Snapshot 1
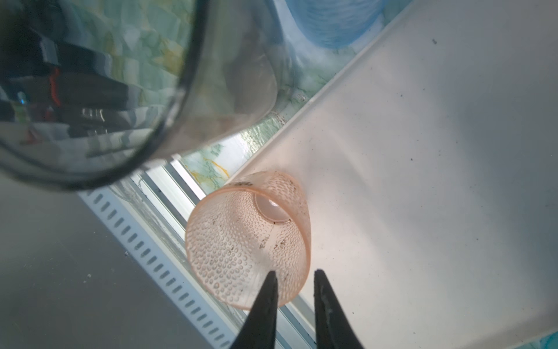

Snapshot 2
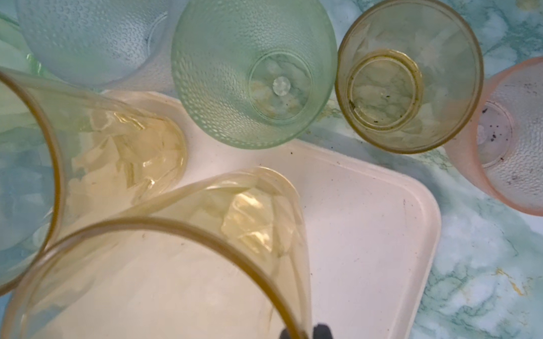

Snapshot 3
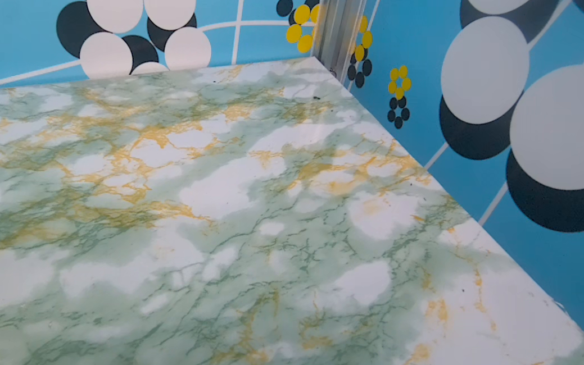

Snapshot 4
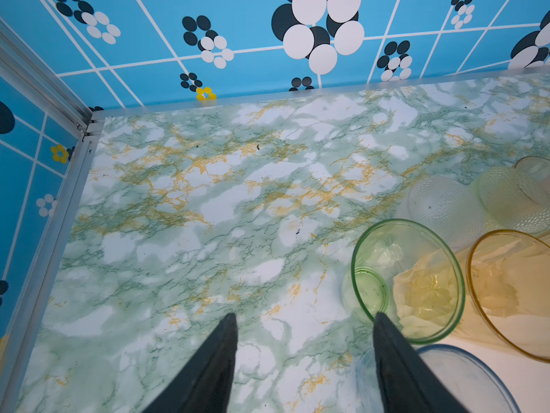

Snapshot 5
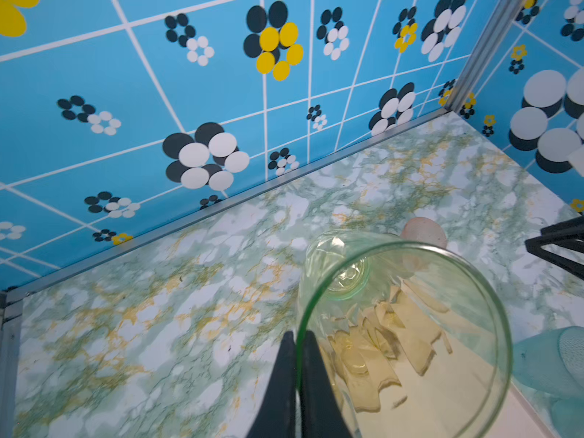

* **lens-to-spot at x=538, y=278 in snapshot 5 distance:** 48.7 cm
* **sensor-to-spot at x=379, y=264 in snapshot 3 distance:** 26.3 cm
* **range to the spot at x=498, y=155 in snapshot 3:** 36.7 cm
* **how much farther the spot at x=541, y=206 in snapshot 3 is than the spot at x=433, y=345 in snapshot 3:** 11.3 cm
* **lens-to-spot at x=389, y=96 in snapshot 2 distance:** 24.4 cm
